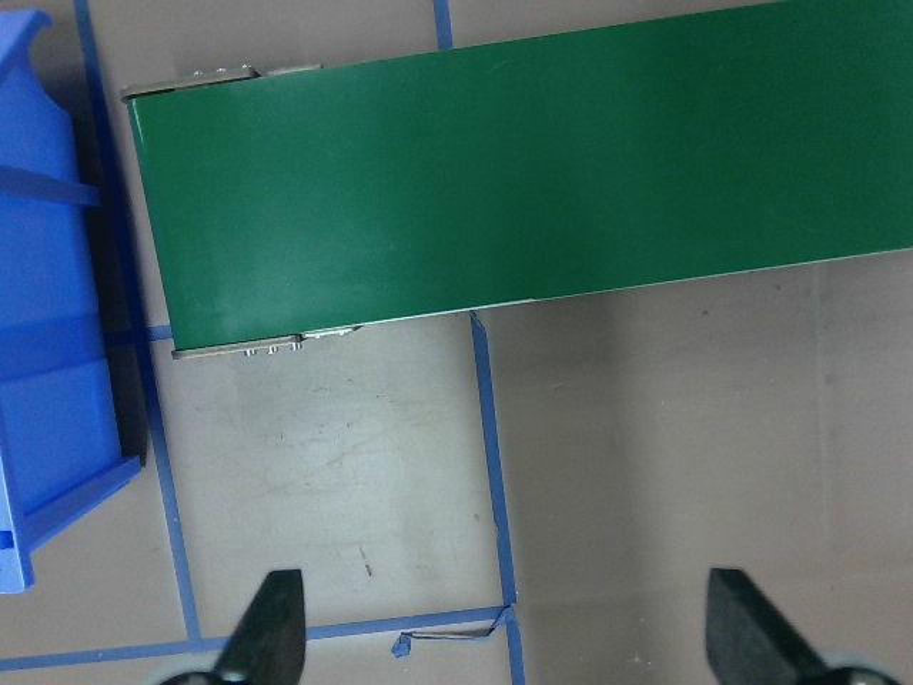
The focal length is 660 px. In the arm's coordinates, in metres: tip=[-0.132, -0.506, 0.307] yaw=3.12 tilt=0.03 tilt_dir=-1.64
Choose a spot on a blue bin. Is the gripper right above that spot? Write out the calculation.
Blue bin: pixel (62, 463)
Where the gripper would land: (480, 390)
Gap right in the image ~ -0.258 m
Gap up in the image ~ -0.029 m
Image right, in the arm's axes = (cos(yaw), sin(yaw)) = (cos(3.12), sin(3.12)) = (-1.000, 0.022)
Image up, in the arm's axes = (-sin(yaw), cos(yaw)) = (-0.022, -1.000)
Move = gap right * image right + gap up * image up = -0.258 * (-1.000, 0.022) + (-0.029) * (-0.022, -1.000) = (0.259, 0.023) m
Goal = tip + move = (-0.132, -0.506) + (0.259, 0.023) = (0.127, -0.483) m
Length of the move = sqrt(0.259**2 + 0.023**2) = 0.260 m
Lined up (within 0.02 m)? 0.260 >= 0.02, so no
